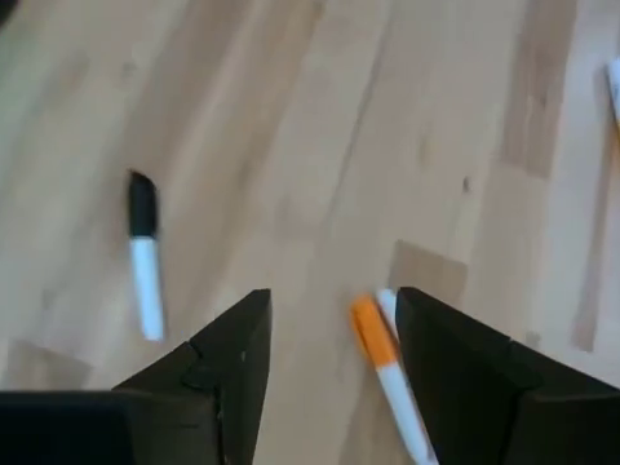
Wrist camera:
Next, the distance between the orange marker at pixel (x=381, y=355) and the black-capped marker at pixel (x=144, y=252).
Approximately 13.4 cm
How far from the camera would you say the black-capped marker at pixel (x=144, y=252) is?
Approximately 21.0 cm
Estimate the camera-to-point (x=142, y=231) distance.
Approximately 21.2 cm
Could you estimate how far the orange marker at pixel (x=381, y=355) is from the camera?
Approximately 22.1 cm
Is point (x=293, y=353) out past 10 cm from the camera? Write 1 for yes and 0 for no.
1
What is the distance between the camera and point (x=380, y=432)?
Approximately 21.8 cm
